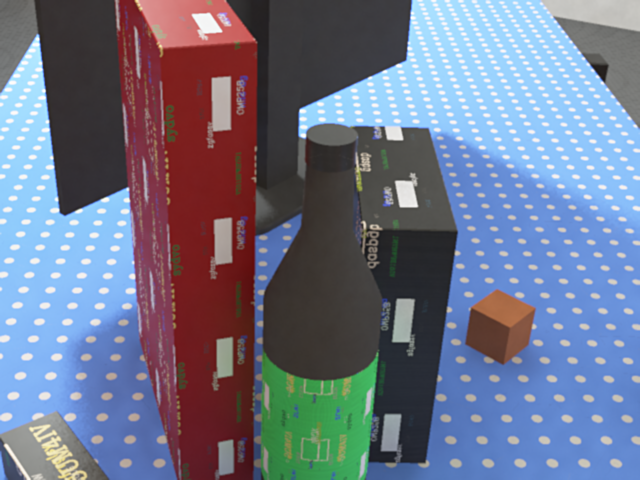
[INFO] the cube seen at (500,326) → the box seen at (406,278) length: 21.7 centimetres
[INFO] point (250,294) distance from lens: 62.3 centimetres
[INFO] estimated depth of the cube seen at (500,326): 83.3 centimetres
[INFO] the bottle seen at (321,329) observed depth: 56.9 centimetres
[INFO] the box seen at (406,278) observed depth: 64.6 centimetres
